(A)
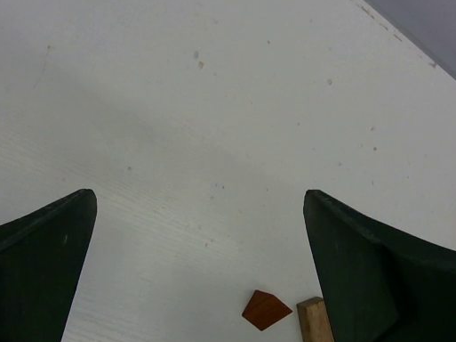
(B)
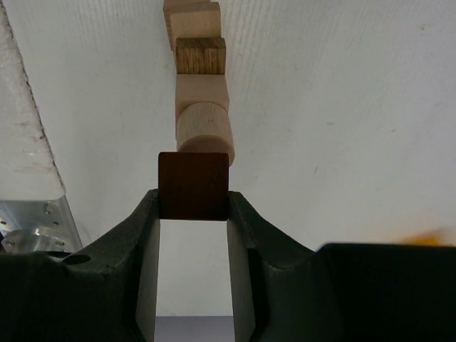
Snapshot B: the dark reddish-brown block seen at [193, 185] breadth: 0.029 meters
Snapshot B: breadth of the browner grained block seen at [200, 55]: 0.029 meters
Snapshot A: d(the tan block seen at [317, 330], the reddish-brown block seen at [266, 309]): 0.071 meters
